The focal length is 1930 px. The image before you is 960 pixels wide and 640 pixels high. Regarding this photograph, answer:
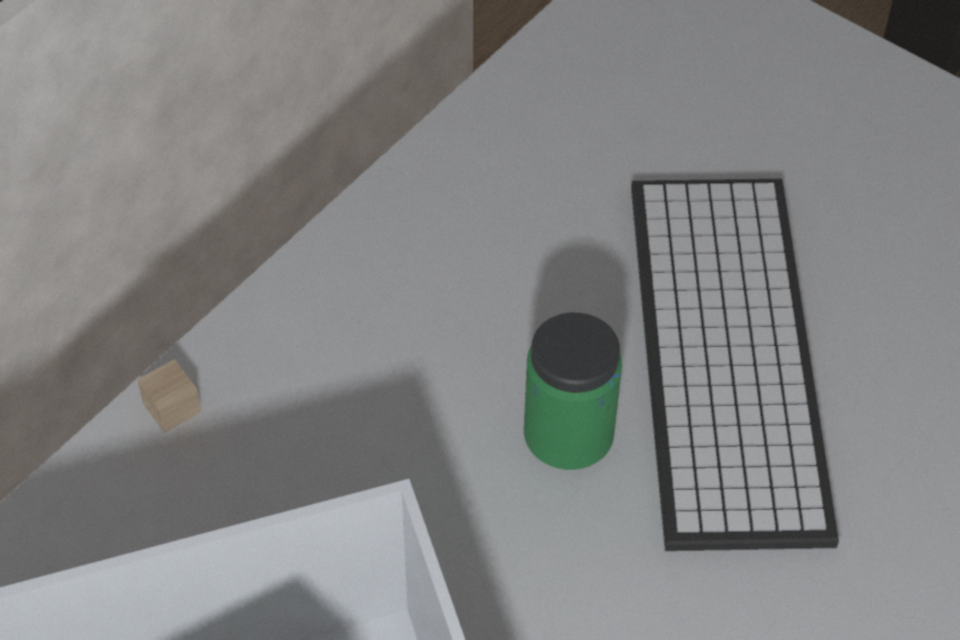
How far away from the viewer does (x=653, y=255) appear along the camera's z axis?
1.601m

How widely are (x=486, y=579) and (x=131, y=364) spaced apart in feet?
2.186

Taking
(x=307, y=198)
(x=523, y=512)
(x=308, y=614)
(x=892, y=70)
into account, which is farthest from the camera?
(x=307, y=198)

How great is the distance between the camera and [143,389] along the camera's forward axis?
1.500 metres

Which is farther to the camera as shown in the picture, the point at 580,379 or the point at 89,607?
the point at 580,379

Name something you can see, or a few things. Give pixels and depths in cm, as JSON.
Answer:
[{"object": "cube", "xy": [169, 395], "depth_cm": 149.4}]

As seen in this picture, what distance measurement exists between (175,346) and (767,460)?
482mm

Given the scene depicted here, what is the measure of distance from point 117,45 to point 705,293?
1.815 feet

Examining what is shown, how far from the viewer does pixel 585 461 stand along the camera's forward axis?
148.2 cm

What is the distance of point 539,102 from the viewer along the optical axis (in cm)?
172.6

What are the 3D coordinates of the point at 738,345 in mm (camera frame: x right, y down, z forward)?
(207, 20, 1550)

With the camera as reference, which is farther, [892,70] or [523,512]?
[892,70]

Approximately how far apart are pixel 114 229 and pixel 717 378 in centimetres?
62.4

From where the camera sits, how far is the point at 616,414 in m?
1.476

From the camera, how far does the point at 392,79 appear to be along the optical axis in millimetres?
2113

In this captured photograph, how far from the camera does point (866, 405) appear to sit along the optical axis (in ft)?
5.032

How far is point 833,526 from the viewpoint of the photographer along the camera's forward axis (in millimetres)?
1451

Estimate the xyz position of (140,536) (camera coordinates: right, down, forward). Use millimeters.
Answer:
(-256, 163, 1458)
